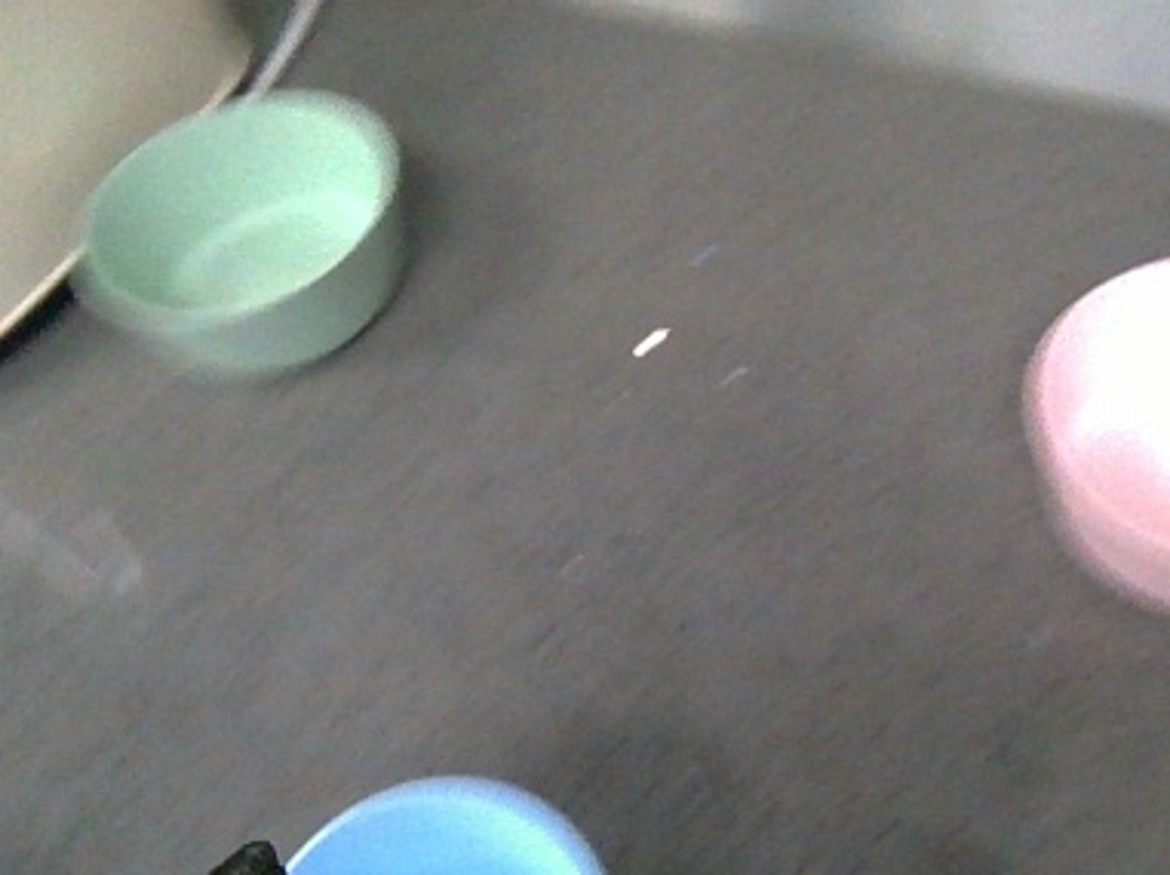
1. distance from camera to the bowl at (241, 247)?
It's 50 centimetres away.
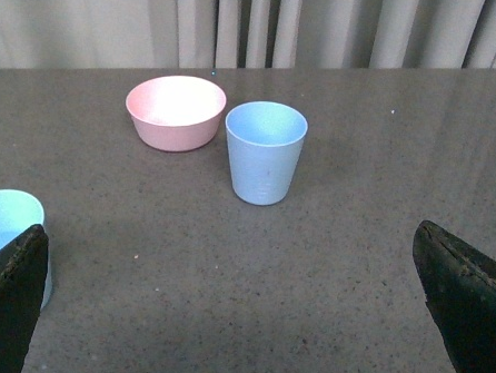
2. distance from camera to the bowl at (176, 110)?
It's 59 centimetres away.
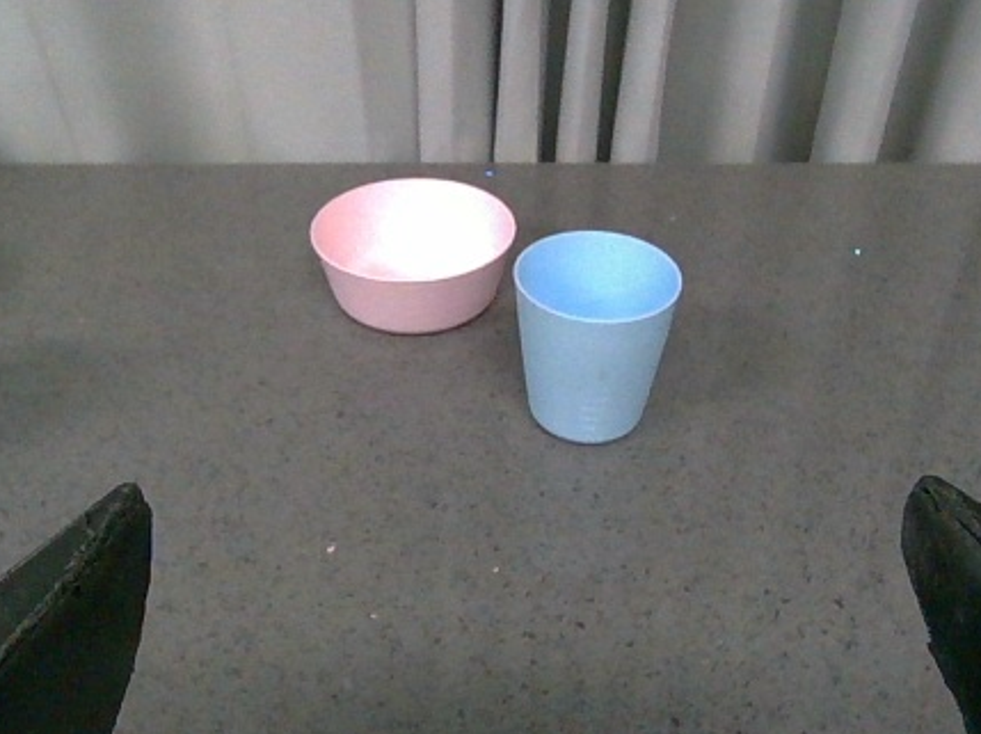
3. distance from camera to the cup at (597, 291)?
It's 46 centimetres away.
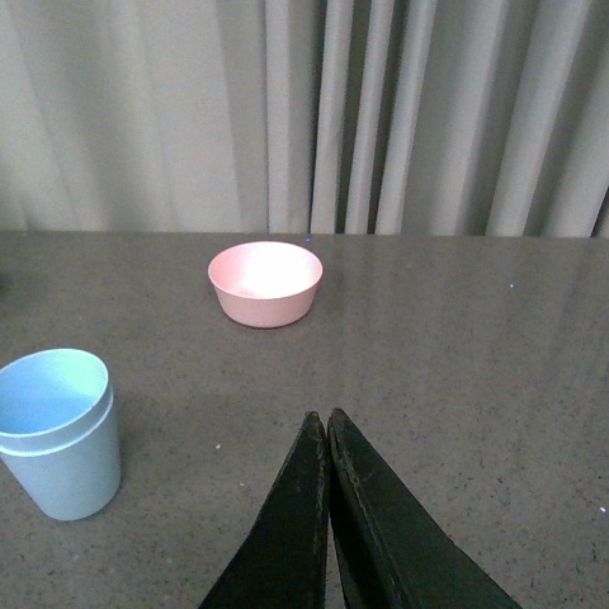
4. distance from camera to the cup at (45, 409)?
It's 35 centimetres away.
